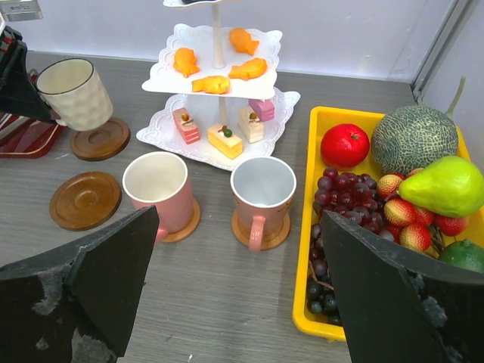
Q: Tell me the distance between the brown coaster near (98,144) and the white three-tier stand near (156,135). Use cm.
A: My estimate is 10.8 centimetres.
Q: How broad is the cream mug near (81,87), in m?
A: Somewhere near 0.082 metres.
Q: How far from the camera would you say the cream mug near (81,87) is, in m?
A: The depth is 0.433 metres.
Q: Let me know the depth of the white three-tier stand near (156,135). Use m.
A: It's about 0.554 metres away.
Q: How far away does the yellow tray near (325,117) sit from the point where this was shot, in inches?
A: 20.8 inches, roughly.
